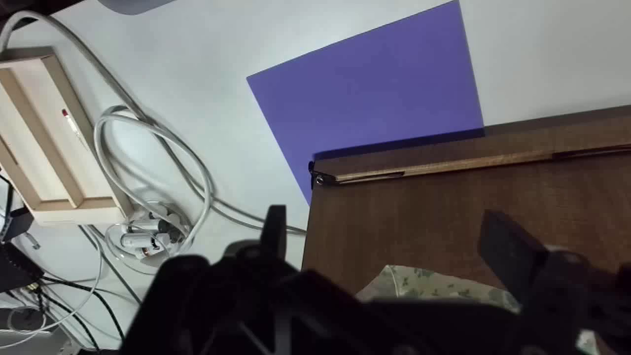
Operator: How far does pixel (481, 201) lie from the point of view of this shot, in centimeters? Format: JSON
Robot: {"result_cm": 38.8}
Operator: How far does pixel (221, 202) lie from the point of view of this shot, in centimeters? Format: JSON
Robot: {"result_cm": 59.5}
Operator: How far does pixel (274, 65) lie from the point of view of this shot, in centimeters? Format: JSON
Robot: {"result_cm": 44.7}
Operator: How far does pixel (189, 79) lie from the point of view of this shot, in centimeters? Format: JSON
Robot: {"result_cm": 48.5}
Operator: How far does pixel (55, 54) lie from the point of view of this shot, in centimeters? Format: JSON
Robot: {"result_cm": 50.9}
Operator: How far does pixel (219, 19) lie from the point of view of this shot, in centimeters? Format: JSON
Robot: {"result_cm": 43.1}
